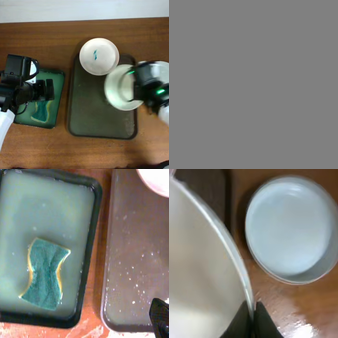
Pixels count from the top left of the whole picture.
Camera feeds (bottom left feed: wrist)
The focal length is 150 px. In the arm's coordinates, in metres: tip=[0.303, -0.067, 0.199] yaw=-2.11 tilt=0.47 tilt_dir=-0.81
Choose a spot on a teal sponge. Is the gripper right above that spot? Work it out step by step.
Teal sponge: at (44, 273)
Going straight down, the gripper lands at: (61, 270)
Offset right in the image ~ -0.030 m
Offset up in the image ~ -0.003 m
Image right, in the arm's axes = (cos(yaw), sin(yaw)) = (cos(-2.11), sin(-2.11)) = (-0.513, -0.858)
Image up, in the arm's axes = (-sin(yaw), cos(yaw)) = (0.858, -0.513)
Move = offset right * image right + offset up * image up = -0.030 * (-0.513, -0.858) + (-0.003) * (0.858, -0.513) = (0.013, 0.027) m
Target = tip + move = (0.303, -0.067) + (0.013, 0.027) = (0.316, -0.040) m
Length of the move = sqrt(0.013**2 + 0.027**2) = 0.030 m
Lined up (within 0.02 m)? 0.030 >= 0.02, so no
